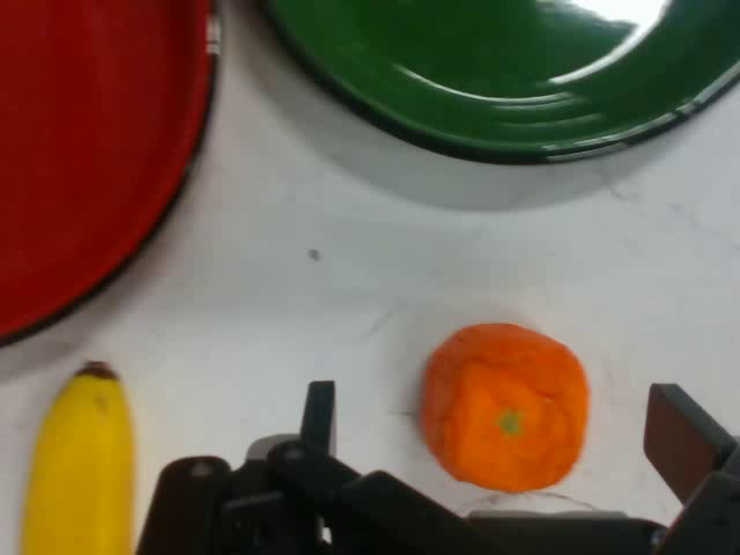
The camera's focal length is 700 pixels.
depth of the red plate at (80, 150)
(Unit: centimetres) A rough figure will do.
29 centimetres
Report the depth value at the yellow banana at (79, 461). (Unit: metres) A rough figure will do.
0.26 metres
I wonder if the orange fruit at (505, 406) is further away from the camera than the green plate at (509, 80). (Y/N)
N
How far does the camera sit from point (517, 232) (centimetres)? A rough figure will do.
29 centimetres
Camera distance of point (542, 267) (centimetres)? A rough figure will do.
28 centimetres
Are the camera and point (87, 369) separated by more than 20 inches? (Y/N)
N
